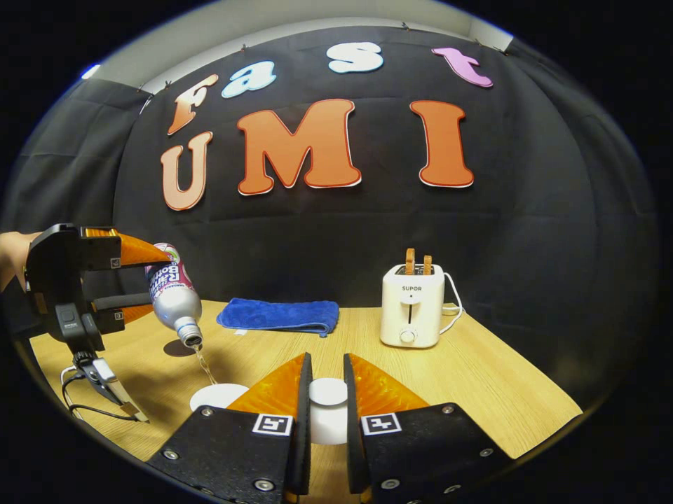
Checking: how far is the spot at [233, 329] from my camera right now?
0.494 meters
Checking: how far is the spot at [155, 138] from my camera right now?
0.615 meters
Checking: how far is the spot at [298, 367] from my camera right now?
0.122 meters
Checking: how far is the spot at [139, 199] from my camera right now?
0.662 meters
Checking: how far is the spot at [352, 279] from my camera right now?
0.598 meters
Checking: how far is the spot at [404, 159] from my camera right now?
0.492 meters
